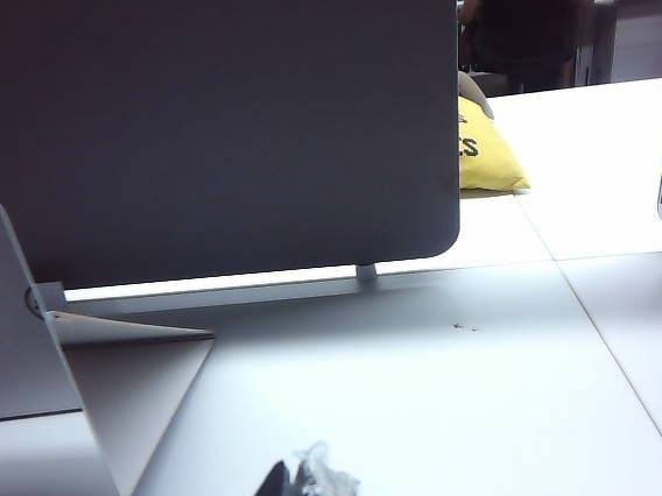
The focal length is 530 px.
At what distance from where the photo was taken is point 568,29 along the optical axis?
10.320ft

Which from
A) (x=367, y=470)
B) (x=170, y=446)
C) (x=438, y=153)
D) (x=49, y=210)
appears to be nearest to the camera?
(x=367, y=470)

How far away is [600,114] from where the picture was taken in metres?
1.018

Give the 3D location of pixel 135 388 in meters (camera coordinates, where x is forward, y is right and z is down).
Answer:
(0.474, -0.173, 0.125)

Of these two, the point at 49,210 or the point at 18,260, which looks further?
the point at 49,210

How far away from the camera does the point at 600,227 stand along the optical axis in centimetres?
62.9

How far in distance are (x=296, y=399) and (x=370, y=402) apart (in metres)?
0.062

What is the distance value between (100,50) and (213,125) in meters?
0.114

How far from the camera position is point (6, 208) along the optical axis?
0.568m

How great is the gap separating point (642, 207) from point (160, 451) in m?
0.611

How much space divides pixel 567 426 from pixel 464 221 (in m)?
0.355

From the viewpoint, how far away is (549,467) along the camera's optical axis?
0.348 metres

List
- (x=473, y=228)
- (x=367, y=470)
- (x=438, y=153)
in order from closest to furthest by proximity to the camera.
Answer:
(x=367, y=470)
(x=438, y=153)
(x=473, y=228)

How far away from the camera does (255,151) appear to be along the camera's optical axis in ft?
1.698

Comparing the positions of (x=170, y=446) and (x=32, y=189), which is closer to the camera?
(x=170, y=446)

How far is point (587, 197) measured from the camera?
0.705 meters

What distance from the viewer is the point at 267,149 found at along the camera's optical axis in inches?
20.28

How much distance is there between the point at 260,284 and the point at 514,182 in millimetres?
391

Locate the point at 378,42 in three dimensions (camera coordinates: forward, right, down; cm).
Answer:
(46.0, 4.1, -17.7)

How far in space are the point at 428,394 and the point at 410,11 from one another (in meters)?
0.317

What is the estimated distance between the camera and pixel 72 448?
1.017 ft

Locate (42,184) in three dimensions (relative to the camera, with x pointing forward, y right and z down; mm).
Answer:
(551, -294, -65)

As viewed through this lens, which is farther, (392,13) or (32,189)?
(32,189)
